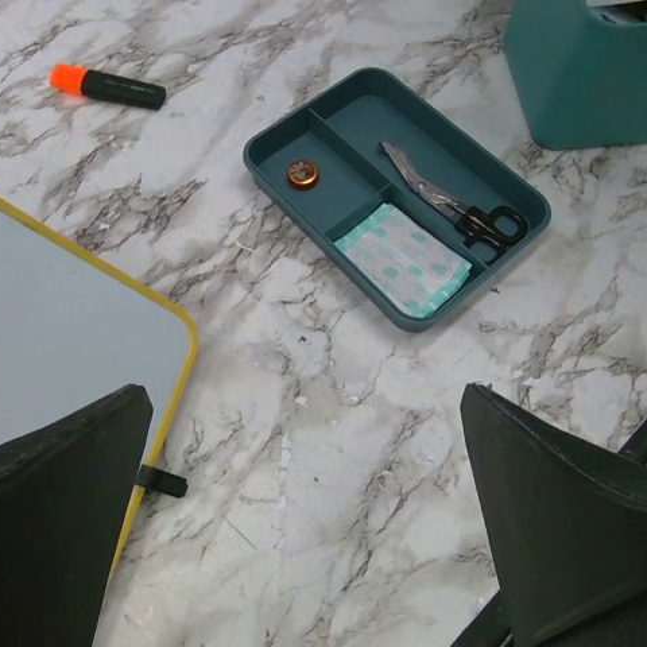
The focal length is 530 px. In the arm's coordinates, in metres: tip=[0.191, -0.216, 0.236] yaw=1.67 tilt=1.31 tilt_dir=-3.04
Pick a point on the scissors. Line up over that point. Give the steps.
Scissors: pixel (473, 221)
Where the gripper would land: (326, 499)
Gap right in the picture ≈ 0.120 m
Gap up in the picture ≈ 0.211 m
Picture right, in the arm's axes = (cos(yaw), sin(yaw)) = (cos(1.67), sin(1.67)) = (-0.099, 0.995)
Picture up, in the arm's axes = (-sin(yaw), cos(yaw)) = (-0.995, -0.099)
Move = gap right × picture right + gap up × picture up = 0.120 × (-0.099, 0.995) + 0.211 × (-0.995, -0.099) = (-0.222, 0.099) m
Target = tip + move = (0.191, -0.216) + (-0.222, 0.099) = (-0.031, -0.117) m
Distance to move = √((-0.222)² + 0.099²) = 0.243 m
Lined up already (within 0.02 m)? 0.243 ≥ 0.02, so no
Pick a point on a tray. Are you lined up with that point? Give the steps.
Tray: pixel (334, 131)
Where the gripper would land: (326, 499)
Gap right in the picture ≈ 0.009 m
Gap up in the picture ≈ 0.294 m
Picture right, in the arm's axes = (cos(yaw), sin(yaw)) = (cos(1.67), sin(1.67)) = (-0.099, 0.995)
Picture up, in the arm's axes = (-sin(yaw), cos(yaw)) = (-0.995, -0.099)
Move = gap right × picture right + gap up × picture up = 0.009 × (-0.099, 0.995) + 0.294 × (-0.995, -0.099) = (-0.293, -0.020) m
Target = tip + move = (0.191, -0.216) + (-0.293, -0.020) = (-0.102, -0.236) m
Distance to move = √((-0.293)² + (-0.020)²) = 0.294 m
Lined up (within 0.02 m)? 0.294 ≥ 0.02, so no
